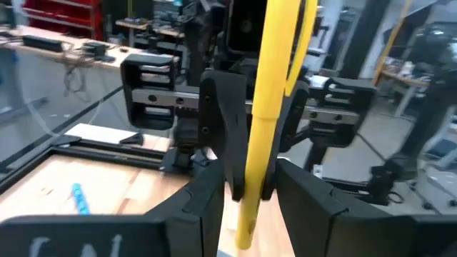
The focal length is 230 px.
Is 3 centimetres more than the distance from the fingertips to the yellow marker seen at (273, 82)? No
